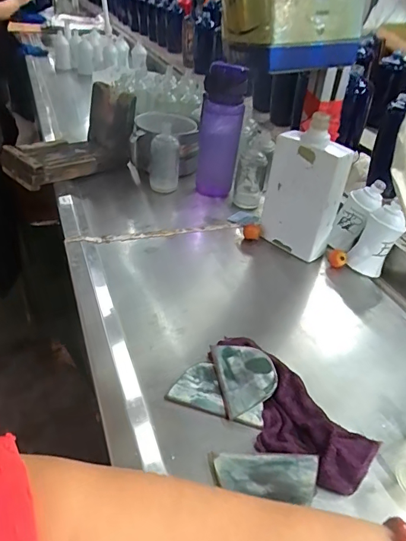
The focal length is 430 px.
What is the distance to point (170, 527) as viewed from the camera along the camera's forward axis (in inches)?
8.33

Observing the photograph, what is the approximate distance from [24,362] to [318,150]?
0.969 m

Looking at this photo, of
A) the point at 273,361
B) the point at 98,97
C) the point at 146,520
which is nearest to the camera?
the point at 146,520

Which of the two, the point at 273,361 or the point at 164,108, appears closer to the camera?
the point at 273,361

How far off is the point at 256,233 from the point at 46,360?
2.520 ft

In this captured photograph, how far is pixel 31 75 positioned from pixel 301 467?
157.2 cm

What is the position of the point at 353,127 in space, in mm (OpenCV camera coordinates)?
(329, -312, 932)

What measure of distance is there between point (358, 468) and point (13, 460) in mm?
287

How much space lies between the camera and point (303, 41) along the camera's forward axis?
0.520 metres

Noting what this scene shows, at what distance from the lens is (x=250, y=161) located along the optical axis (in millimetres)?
776

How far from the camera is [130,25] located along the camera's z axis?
2.406 metres

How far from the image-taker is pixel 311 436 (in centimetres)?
39.3

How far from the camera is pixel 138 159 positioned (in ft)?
2.799

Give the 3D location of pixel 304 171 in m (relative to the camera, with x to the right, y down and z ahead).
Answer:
(0.147, -0.143, 0.615)

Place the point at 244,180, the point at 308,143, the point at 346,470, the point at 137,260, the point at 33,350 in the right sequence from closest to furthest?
the point at 346,470, the point at 308,143, the point at 137,260, the point at 244,180, the point at 33,350

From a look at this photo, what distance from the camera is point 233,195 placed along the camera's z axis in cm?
81.1

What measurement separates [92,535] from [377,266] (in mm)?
568

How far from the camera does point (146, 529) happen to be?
210 mm

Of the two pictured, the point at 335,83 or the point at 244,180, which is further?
the point at 244,180

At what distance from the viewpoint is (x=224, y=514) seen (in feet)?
0.724

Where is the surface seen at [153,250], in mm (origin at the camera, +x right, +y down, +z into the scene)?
(-79, -32, 677)

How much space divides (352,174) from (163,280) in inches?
18.47
